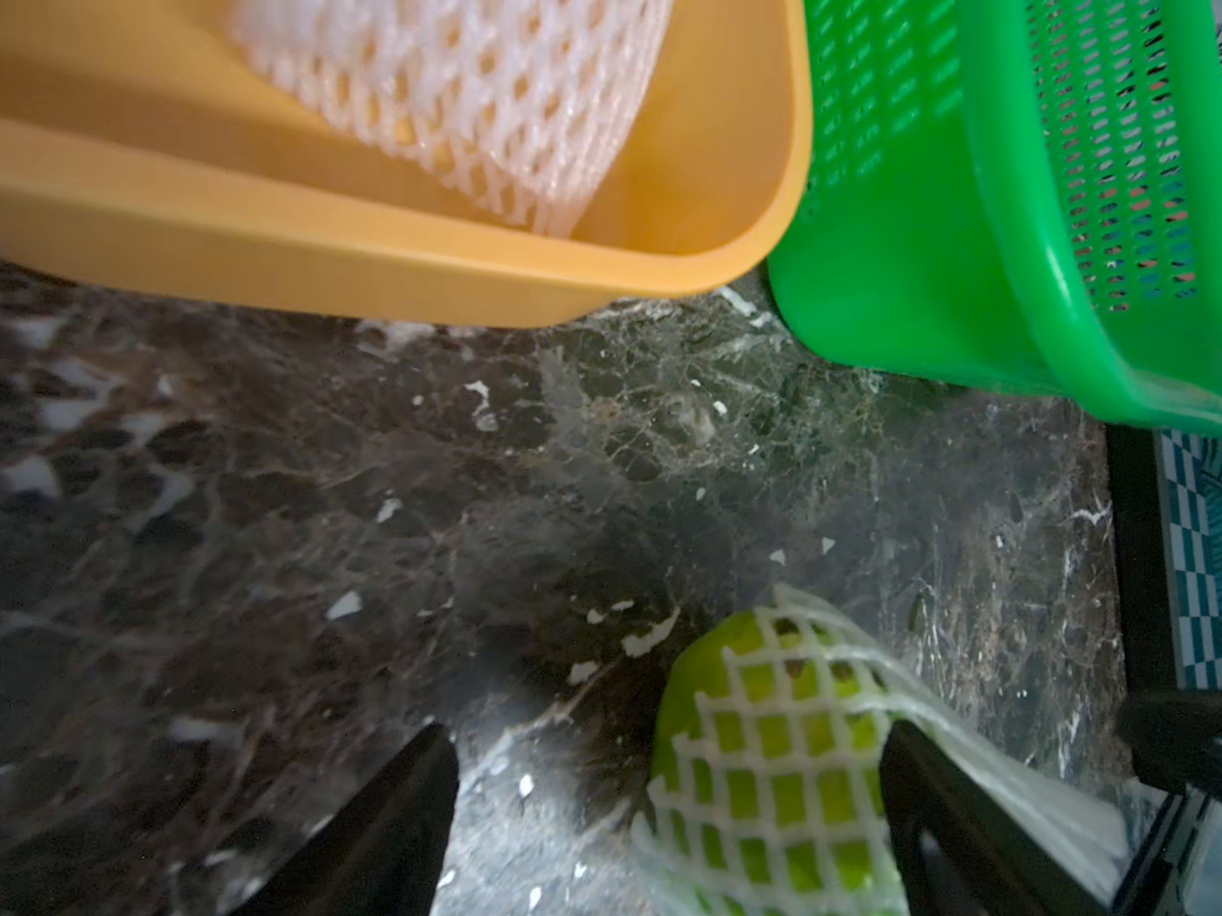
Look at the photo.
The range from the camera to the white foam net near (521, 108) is 9.7 centimetres.
